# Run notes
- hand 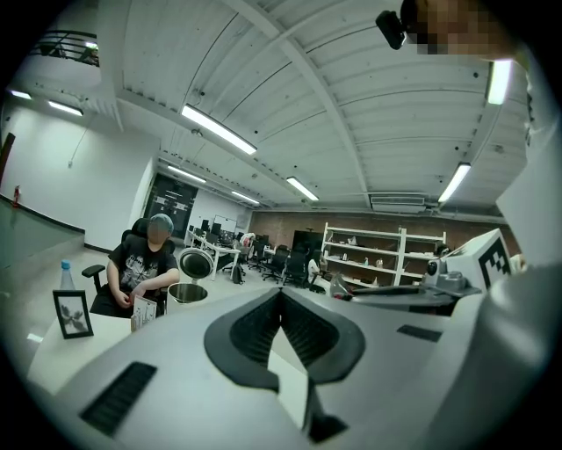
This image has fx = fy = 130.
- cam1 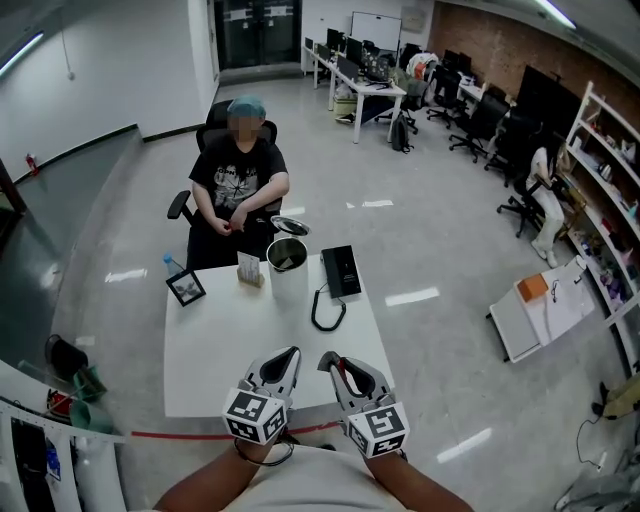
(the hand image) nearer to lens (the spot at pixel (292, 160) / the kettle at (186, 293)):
the kettle at (186, 293)
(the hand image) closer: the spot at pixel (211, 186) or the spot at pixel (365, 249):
the spot at pixel (365, 249)
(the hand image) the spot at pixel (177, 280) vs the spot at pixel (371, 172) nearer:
the spot at pixel (177, 280)
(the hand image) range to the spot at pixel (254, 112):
1.55 m
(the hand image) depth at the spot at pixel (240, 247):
3.44 m
